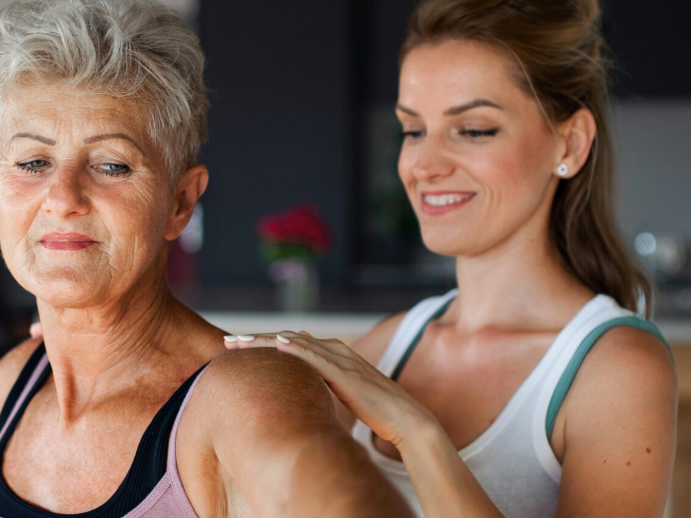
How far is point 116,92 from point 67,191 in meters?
0.11

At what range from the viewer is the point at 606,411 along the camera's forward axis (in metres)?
1.35

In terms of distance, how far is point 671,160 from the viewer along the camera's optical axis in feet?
24.2

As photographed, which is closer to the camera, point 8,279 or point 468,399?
point 468,399

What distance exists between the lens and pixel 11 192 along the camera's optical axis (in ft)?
3.93

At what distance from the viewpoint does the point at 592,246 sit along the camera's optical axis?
65.0 inches

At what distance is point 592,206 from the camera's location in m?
1.64

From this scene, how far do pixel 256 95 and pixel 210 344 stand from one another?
6.14 metres

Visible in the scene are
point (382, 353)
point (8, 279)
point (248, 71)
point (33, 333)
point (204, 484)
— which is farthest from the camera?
point (8, 279)

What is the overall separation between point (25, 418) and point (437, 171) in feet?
1.89

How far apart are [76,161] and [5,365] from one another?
0.38 meters

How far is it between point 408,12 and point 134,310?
21.1 ft

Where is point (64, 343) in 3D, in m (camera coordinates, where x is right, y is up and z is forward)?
(-0.29, -0.09, 1.28)

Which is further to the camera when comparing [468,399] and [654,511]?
[468,399]

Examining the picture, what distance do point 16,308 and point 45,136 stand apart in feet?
24.7

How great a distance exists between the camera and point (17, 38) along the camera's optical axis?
1.19 metres

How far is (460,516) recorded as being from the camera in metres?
1.17

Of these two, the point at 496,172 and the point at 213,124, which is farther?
the point at 213,124

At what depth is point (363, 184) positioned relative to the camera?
748 centimetres

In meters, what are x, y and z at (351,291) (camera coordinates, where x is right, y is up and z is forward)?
(0.03, -0.17, 6.46)

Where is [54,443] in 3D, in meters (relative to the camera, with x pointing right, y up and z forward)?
(-0.30, -0.19, 1.28)

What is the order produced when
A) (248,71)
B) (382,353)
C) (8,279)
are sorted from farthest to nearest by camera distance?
(8,279) → (248,71) → (382,353)

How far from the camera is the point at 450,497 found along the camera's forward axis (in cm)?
117
